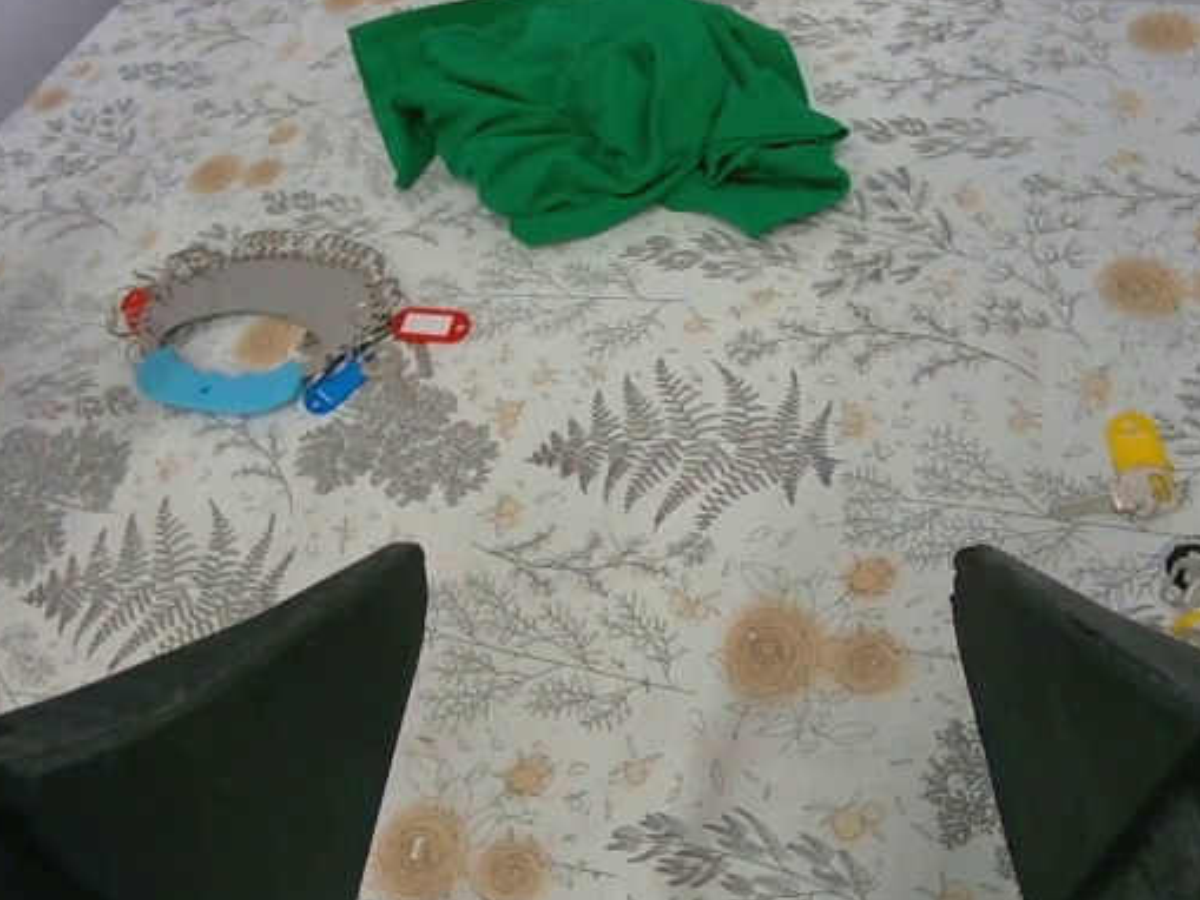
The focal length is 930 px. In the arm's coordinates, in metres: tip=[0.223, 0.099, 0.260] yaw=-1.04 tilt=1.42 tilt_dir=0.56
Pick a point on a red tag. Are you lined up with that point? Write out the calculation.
Red tag: pixel (418, 326)
Spot straight below the gripper: (817, 823)
Gap right in the picture ~ -0.211 m
Gap up in the picture ~ 0.276 m
Picture right, in the arm's axes = (cos(yaw), sin(yaw)) = (cos(-1.04), sin(-1.04)) = (0.506, -0.862)
Picture up, in the arm's axes = (-sin(yaw), cos(yaw)) = (0.862, 0.506)
Move = gap right * picture right + gap up * picture up = -0.211 * (0.506, -0.862) + 0.276 * (0.862, 0.506) = (0.131, 0.322) m
Goal = tip + move = (0.223, 0.099) + (0.131, 0.322) = (0.354, 0.421) m
Distance to move = sqrt(0.131**2 + 0.322**2) = 0.348 m
Lined up (within 0.02 m)? 0.348 >= 0.02, so no
